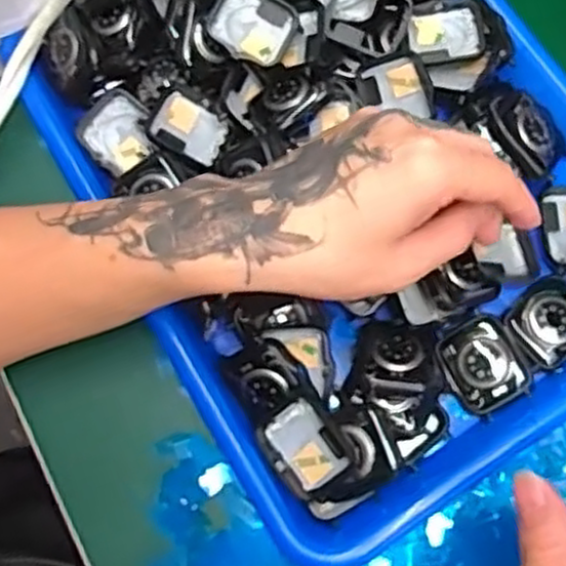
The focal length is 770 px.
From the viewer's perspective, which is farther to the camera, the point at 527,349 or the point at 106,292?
the point at 527,349

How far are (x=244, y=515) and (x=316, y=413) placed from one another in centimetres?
6.3

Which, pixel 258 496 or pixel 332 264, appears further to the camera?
pixel 258 496

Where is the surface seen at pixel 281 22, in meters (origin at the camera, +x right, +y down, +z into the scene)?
(-0.001, -0.139, 0.399)

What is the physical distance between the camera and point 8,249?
34.0 centimetres

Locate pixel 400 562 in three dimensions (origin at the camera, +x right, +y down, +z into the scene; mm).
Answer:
(55, 130, 370)

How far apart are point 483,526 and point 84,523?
186 mm

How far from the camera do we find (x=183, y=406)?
39.1cm

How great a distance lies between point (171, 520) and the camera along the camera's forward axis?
37.6 cm

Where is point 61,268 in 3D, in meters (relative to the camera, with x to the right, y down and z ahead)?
(-0.093, -0.007, 0.327)

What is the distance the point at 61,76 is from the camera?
0.405 metres

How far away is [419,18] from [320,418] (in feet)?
0.721

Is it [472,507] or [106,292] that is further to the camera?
[472,507]

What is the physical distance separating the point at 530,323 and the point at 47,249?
23.1cm

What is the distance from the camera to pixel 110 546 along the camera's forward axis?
37.1 centimetres

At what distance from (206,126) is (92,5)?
88 mm

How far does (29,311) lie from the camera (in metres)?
0.336

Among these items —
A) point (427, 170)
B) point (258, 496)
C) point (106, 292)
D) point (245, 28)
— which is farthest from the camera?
point (245, 28)

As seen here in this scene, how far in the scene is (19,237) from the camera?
1.117ft

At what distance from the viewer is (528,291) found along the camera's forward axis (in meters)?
0.387

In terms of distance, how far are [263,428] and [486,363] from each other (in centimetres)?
11.1

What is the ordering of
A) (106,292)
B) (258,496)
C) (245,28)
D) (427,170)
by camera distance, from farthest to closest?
(245,28) > (258,496) > (106,292) > (427,170)

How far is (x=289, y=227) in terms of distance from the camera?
0.302 meters
